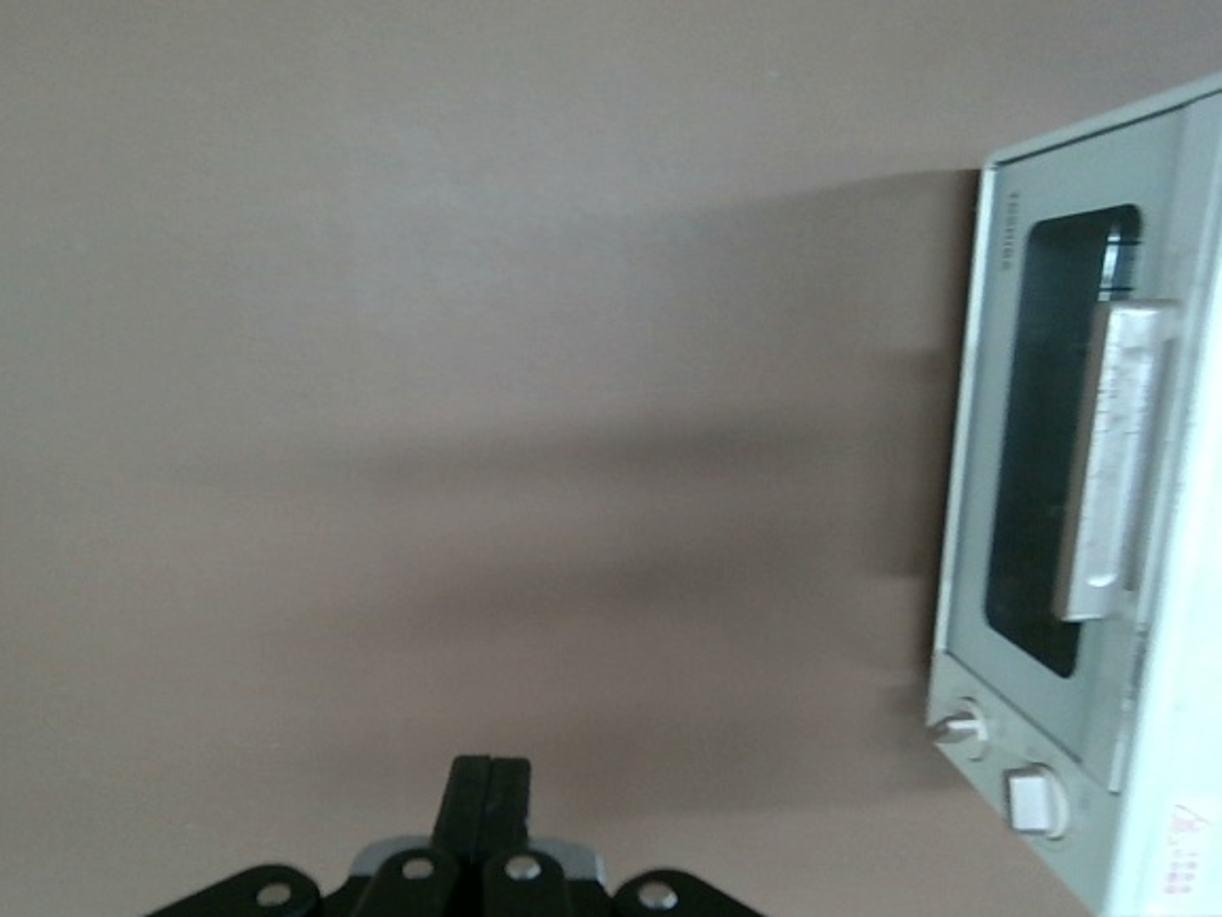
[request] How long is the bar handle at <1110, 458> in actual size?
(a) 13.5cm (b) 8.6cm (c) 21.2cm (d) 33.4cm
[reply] a
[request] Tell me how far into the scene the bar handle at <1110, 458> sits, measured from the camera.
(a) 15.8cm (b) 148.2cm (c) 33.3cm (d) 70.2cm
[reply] c
